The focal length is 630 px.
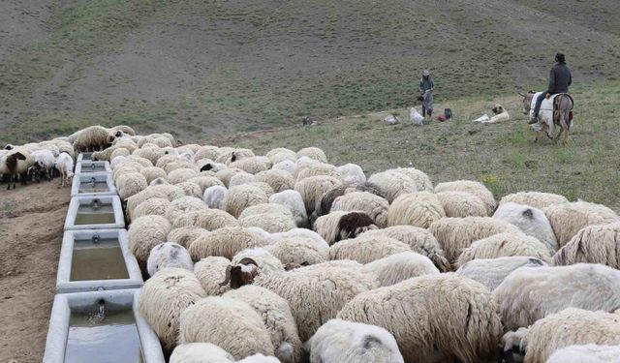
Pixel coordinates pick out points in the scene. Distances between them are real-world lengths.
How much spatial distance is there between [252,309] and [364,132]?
602 inches

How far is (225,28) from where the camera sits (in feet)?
148

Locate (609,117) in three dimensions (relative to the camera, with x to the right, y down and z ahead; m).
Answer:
(7.90, -1.68, 16.56)

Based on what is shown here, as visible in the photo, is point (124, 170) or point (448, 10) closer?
point (124, 170)

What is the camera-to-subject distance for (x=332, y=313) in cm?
574

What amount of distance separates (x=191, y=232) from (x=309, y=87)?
2859 centimetres

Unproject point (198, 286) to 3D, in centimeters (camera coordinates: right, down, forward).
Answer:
(-114, 106, 639)

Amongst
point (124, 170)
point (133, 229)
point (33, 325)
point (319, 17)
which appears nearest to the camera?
point (33, 325)

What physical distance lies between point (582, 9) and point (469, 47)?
1799 cm

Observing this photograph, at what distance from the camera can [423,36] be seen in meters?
42.5

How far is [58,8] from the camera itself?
47844 millimetres

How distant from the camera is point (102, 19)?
147 feet

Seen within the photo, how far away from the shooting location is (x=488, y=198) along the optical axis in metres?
9.00

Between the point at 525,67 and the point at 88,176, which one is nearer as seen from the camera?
the point at 88,176

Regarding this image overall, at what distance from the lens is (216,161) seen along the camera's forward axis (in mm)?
14672

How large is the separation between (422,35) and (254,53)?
1150 centimetres

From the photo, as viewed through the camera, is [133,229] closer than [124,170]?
Yes

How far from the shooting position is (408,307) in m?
5.24

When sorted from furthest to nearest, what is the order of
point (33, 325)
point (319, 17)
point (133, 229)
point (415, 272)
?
1. point (319, 17)
2. point (133, 229)
3. point (33, 325)
4. point (415, 272)

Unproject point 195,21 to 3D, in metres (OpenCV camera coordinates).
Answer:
(-8.32, -11.58, 45.56)

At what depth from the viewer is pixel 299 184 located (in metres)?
10.6

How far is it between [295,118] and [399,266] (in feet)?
81.7

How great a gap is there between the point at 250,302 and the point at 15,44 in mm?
37510
